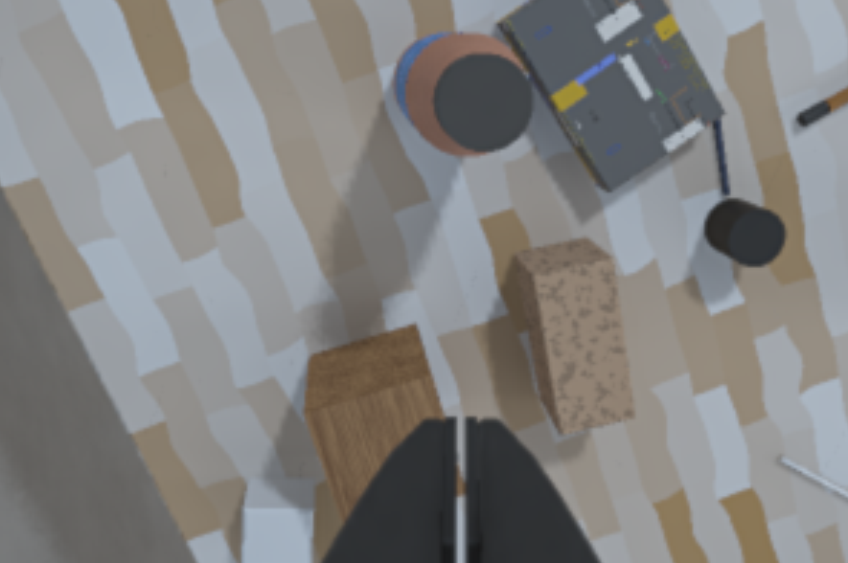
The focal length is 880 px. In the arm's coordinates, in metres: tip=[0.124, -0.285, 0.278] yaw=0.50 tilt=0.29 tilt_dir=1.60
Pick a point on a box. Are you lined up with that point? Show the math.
Box: pixel (576, 334)
Where the gripper would land: (382, 180)
Gap right in the picture ≈ 0.081 m
Gap up in the picture ≈ -0.062 m
Picture right, in the arm's axes = (cos(yaw), sin(yaw)) = (cos(0.50), sin(0.50)) = (0.878, 0.479)
Picture up, in the arm's axes = (-sin(yaw), cos(yaw)) = (-0.479, 0.878)
Move = gap right × picture right + gap up × picture up = 0.081 × (0.878, 0.479) + (-0.062) × (-0.479, 0.878) = (0.101, -0.016) m
Goal = tip + move = (0.124, -0.285) + (0.101, -0.016) = (0.225, -0.301) m
Distance to move = √(0.101² + (-0.016)²) = 0.102 m
Lined up (within 0.02 m)? 0.102 ≥ 0.02, so no
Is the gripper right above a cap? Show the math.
Cap: pixel (745, 231)
Where the gripper would land: (382, 180)
Gap right in the picture ≈ 0.161 m
Gap up in the picture ≈ -0.022 m
Picture right, in the arm's axes = (cos(yaw), sin(yaw)) = (cos(0.50), sin(0.50)) = (0.878, 0.479)
Picture up, in the arm's axes = (-sin(yaw), cos(yaw)) = (-0.479, 0.878)
Move = gap right × picture right + gap up × picture up = 0.161 × (0.878, 0.479) + (-0.022) × (-0.479, 0.878) = (0.152, 0.058) m
Goal = tip + move = (0.124, -0.285) + (0.152, 0.058) = (0.276, -0.227) m
Distance to move = √(0.152² + 0.058²) = 0.163 m
Lined up (within 0.02 m)? 0.163 ≥ 0.02, so no
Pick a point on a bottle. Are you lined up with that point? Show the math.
Bottle: pixel (464, 93)
Where the gripper would land: (382, 180)
Gap right in the picture ≈ 0.020 m
Gap up in the picture ≈ 0.046 m
Picture right, in the arm's axes = (cos(yaw), sin(yaw)) = (cos(0.50), sin(0.50)) = (0.878, 0.479)
Picture up, in the arm's axes = (-sin(yaw), cos(yaw)) = (-0.479, 0.878)
Move = gap right × picture right + gap up × picture up = 0.020 × (0.878, 0.479) + 0.046 × (-0.479, 0.878) = (-0.004, 0.050) m
Goal = tip + move = (0.124, -0.285) + (-0.004, 0.050) = (0.120, -0.235) m
Distance to move = √((-0.004)² + 0.050²) = 0.050 m
Lined up (within 0.02 m)? 0.050 ≥ 0.02, so no
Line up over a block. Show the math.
Block: pixel (369, 406)
Where the gripper would land: (382, 180)
Gap right in the picture ≈ -0.011 m
Gap up in the picture ≈ -0.080 m
Picture right, in the arm's axes = (cos(yaw), sin(yaw)) = (cos(0.50), sin(0.50)) = (0.878, 0.479)
Picture up, in the arm's axes = (-sin(yaw), cos(yaw)) = (-0.479, 0.878)
Move = gap right × picture right + gap up × picture up = -0.011 × (0.878, 0.479) + (-0.080) × (-0.479, 0.878) = (0.029, -0.076) m
Goal = tip + move = (0.124, -0.285) + (0.029, -0.076) = (0.153, -0.361) m
Distance to move = √(0.029² + (-0.076)²) = 0.081 m
Already lined up (within 0.02 m)? 0.081 ≥ 0.02, so no
